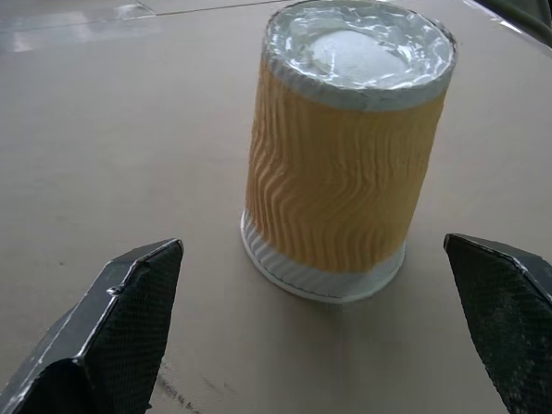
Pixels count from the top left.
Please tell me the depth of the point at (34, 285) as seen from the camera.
13.7 centimetres
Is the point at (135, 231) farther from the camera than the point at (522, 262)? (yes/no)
yes
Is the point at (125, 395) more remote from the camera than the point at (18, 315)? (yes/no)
no
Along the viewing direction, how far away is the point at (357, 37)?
11.2 centimetres
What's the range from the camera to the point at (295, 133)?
10.5 centimetres
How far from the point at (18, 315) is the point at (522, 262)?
15.4 centimetres
